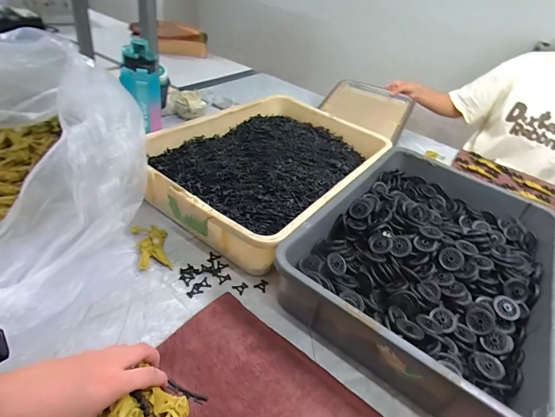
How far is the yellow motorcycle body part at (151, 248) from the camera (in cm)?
56.6
